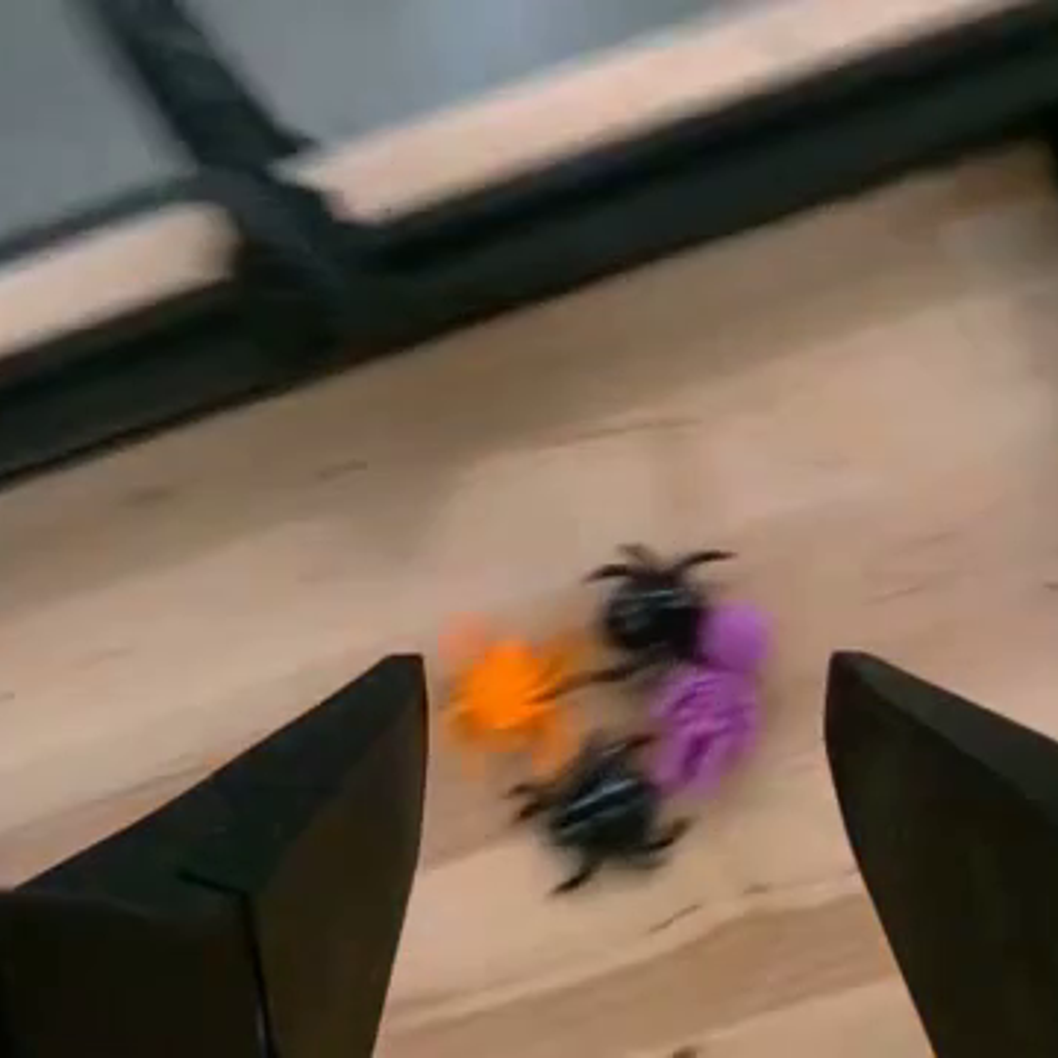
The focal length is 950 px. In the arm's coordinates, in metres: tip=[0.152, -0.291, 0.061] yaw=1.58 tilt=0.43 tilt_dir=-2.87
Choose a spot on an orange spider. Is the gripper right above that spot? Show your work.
Orange spider: at (509, 677)
Spot straight below the gripper: (650, 648)
Gap right in the image ≈ -0.026 m
Gap up in the image ≈ -0.006 m
Image right, in the arm's axes = (cos(yaw), sin(yaw)) = (cos(1.58), sin(1.58)) = (-0.009, 1.000)
Image up, in the arm's axes = (-sin(yaw), cos(yaw)) = (-1.000, -0.009)
Move = gap right · image right + gap up · image up = -0.026 · (-0.009, 1.000) + (-0.006) · (-1.000, -0.009) = (0.006, -0.026) m
Target = tip + move = (0.152, -0.291) + (0.006, -0.026) = (0.158, -0.317) m
Distance to move = √(0.006² + (-0.026)²) = 0.027 m
Lined up (within 0.02 m)? 0.027 ≥ 0.02, so no
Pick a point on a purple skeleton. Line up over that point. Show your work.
Purple skeleton: at (703, 715)
Spot straight below the gripper: (650, 648)
Gap right in the image ≈ 0.010 m
Gap up in the image ≈ -0.012 m
Image right, in the arm's axes = (cos(yaw), sin(yaw)) = (cos(1.58), sin(1.58)) = (-0.009, 1.000)
Image up, in the arm's axes = (-sin(yaw), cos(yaw)) = (-1.000, -0.009)
Move = gap right · image right + gap up · image up = 0.010 · (-0.009, 1.000) + (-0.012) · (-1.000, -0.009) = (0.012, 0.010) m
Target = tip + move = (0.152, -0.291) + (0.012, 0.010) = (0.164, -0.281) m
Distance to move = √(0.012² + 0.010²) = 0.016 m
Lined up before the move (within 0.02 m)? 0.016 < 0.02, so yes
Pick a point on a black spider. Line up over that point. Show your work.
Black spider: at (601, 803)
Spot straight below the gripper: (650, 648)
Gap right in the image ≈ -0.009 m
Gap up in the image ≈ -0.029 m
Image right, in the arm's axes = (cos(yaw), sin(yaw)) = (cos(1.58), sin(1.58)) = (-0.009, 1.000)
Image up, in the arm's axes = (-sin(yaw), cos(yaw)) = (-1.000, -0.009)
Move = gap right · image right + gap up · image up = -0.009 · (-0.009, 1.000) + (-0.029) · (-1.000, -0.009) = (0.029, -0.009) m
Target = tip + move = (0.152, -0.291) + (0.029, -0.009) = (0.181, -0.300) m
Distance to move = √(0.029² + (-0.009)²) = 0.030 m
Lined up before the move (within 0.02 m)? 0.030 ≥ 0.02, so no
